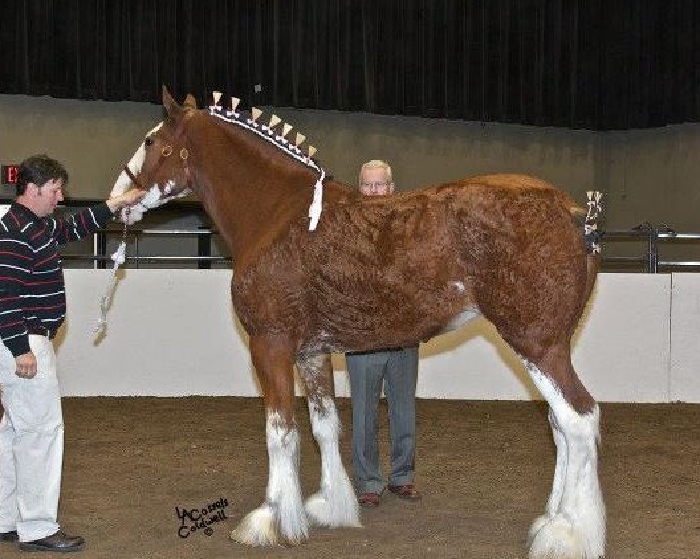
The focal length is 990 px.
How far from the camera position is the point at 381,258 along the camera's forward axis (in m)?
3.93

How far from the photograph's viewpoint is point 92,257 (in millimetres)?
8108

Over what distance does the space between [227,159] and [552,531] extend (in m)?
2.13

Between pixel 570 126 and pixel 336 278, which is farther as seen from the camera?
pixel 570 126

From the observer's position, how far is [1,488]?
13.7ft

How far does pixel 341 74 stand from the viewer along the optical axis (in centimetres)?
1392

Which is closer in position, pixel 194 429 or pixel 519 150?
pixel 194 429

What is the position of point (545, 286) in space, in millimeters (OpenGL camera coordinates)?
(739, -28, -3750)

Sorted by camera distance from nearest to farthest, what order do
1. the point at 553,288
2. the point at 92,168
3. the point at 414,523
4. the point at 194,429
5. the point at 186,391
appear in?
1. the point at 553,288
2. the point at 414,523
3. the point at 194,429
4. the point at 186,391
5. the point at 92,168

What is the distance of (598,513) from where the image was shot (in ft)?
12.5

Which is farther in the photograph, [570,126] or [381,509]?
[570,126]

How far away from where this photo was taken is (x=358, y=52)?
13986 millimetres

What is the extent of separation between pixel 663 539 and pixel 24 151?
1100cm

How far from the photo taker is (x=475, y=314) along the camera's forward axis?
3965mm

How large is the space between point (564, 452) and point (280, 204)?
1595 mm

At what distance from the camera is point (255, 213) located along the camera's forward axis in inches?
174

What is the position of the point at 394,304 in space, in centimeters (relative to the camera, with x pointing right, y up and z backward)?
(18, -10, -394)

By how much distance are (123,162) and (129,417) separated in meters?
7.21

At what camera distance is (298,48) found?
13668mm

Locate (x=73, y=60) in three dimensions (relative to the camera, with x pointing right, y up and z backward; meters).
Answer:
(-3.53, 2.80, -12.70)

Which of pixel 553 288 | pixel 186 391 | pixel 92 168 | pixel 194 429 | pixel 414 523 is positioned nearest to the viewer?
pixel 553 288

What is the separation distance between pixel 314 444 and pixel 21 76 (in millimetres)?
8093

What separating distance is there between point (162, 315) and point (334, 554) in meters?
4.51
